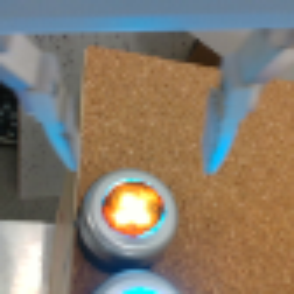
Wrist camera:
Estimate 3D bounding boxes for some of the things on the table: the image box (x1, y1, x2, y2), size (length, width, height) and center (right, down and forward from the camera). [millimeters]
1. silver cylindrical can: [77, 168, 178, 262]; [67, 63, 43]; [-14, 53, 265] mm

